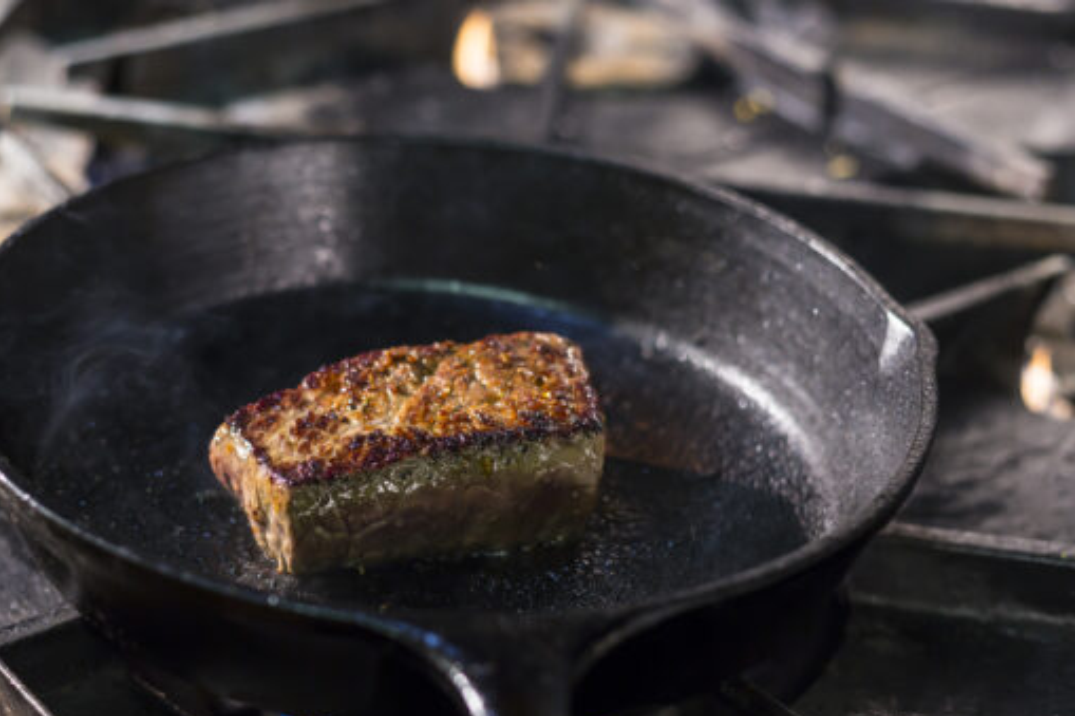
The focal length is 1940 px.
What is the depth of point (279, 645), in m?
0.453
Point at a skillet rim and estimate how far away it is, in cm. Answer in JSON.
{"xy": [400, 624], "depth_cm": 44.0}
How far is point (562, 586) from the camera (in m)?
0.544
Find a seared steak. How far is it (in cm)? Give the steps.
Position in the image: (417, 455)
Endpoints: (227, 484), (602, 425)
Span in pixels = √((602 - 227)² + (484 - 425)²) = 380 px
True span ≈ 10.7 cm
Distance from the camera = focal length · true span / span in pixels = 1940 · 10.7 / 380 = 54.6 cm
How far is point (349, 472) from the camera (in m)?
0.526
